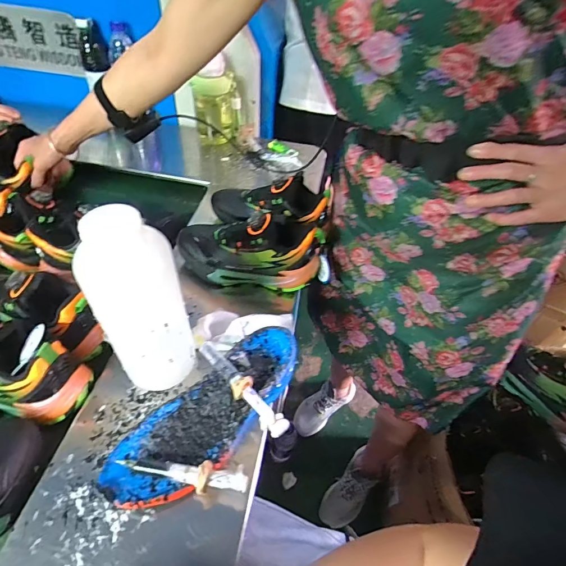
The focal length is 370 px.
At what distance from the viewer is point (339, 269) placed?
680mm

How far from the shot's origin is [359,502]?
1.00 m

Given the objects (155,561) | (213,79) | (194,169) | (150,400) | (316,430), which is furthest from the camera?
(316,430)

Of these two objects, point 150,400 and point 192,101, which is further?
point 192,101

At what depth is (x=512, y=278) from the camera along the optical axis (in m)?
0.49

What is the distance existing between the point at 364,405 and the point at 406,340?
0.70 m

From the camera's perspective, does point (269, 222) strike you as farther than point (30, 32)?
No

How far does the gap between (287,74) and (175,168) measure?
1.303 ft

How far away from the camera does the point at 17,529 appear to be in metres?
0.38

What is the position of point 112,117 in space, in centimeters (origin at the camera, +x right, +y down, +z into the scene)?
(-28.2, -27.3, 61.1)

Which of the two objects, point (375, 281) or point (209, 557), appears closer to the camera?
point (209, 557)

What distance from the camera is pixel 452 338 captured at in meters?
0.58

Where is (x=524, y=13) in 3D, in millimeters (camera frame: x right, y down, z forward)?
(192, -214, 294)

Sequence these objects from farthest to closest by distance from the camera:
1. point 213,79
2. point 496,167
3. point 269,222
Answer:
point 213,79 > point 269,222 > point 496,167

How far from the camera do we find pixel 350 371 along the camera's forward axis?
31.56 inches

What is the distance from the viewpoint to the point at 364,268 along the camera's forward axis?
0.66 meters

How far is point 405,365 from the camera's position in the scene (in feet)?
2.23

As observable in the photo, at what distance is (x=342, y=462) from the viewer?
1149mm

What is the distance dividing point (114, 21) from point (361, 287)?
788mm

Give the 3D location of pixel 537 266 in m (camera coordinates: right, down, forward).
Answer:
(0.338, -0.022, 0.492)

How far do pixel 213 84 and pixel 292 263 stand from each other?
51.3 centimetres

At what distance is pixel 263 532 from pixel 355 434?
82.5cm

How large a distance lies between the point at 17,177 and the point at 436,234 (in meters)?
0.73
